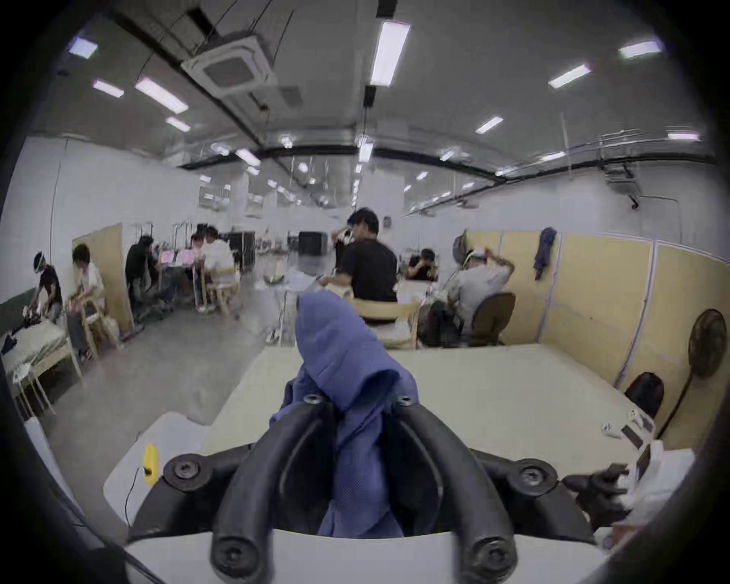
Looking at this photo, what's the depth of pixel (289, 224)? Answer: Its depth is about 24.7 feet.
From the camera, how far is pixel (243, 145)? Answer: Somewhere near 16.3 feet.
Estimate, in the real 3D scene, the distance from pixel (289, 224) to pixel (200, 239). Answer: roughly 16.8 feet
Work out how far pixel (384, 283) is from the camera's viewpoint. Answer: Roughly 4.7 feet.
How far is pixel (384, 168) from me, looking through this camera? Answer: Depth: 20.0 feet.
